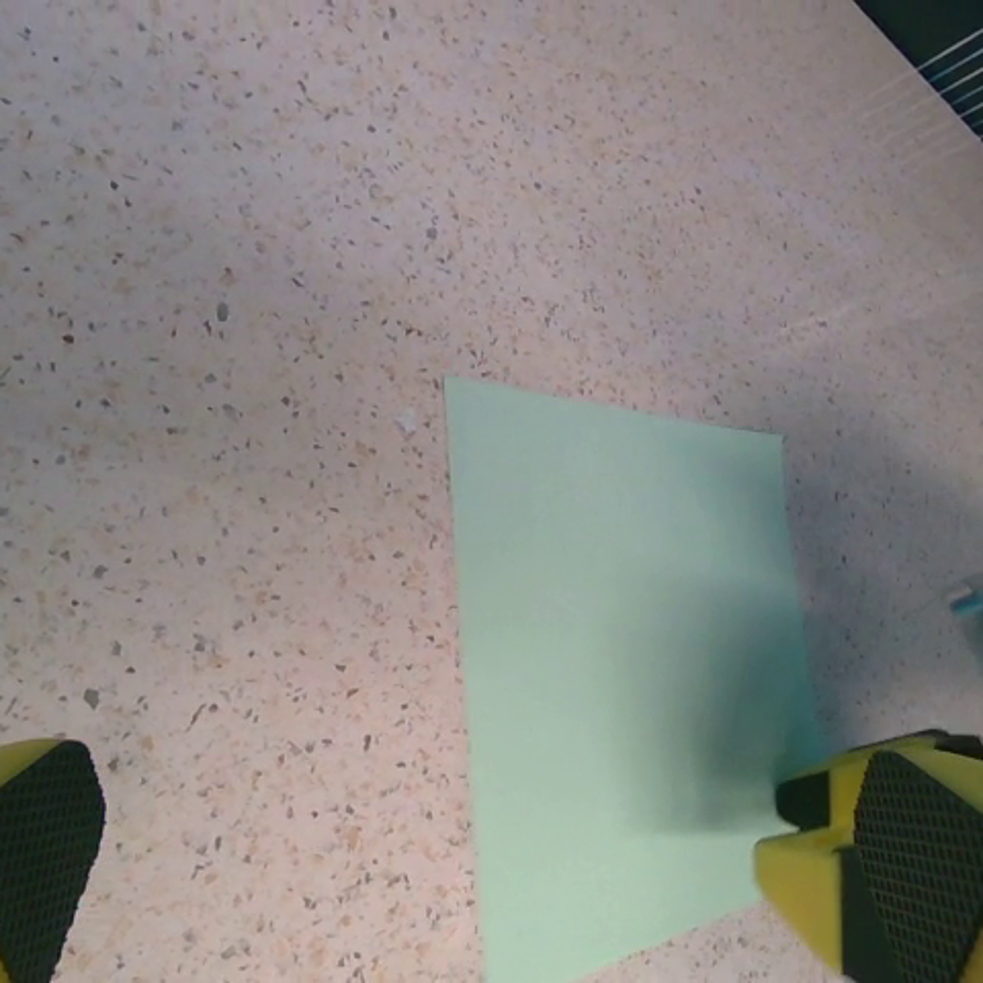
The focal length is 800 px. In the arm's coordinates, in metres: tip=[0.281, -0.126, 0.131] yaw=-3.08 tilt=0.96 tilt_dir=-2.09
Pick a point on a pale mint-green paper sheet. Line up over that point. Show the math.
Pale mint-green paper sheet: at (633, 623)
Where the gripper would land: (156, 749)
Gap right in the image ≈ 0.166 m
Gap up in the image ≈ 0.042 m
Image right, in the arm's axes = (cos(yaw), sin(yaw)) = (cos(-3.08), sin(-3.08)) = (-0.998, -0.062)
Image up, in the arm's axes = (-sin(yaw), cos(yaw)) = (0.062, -0.998)
Move = gap right × image right + gap up × image up = 0.166 × (-0.998, -0.062) + 0.042 × (0.062, -0.998) = (-0.163, -0.052) m
Target = tip + move = (0.281, -0.126) + (-0.163, -0.052) = (0.118, -0.178) m
Length of the move = √((-0.163)² + (-0.052)²) = 0.171 m
Lined up to begin with (within 0.02 m)? 0.171 ≥ 0.02, so no
